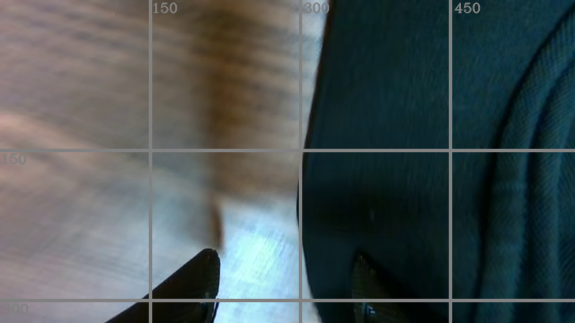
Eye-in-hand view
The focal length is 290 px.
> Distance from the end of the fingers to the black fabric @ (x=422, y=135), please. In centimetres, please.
6.3 centimetres.
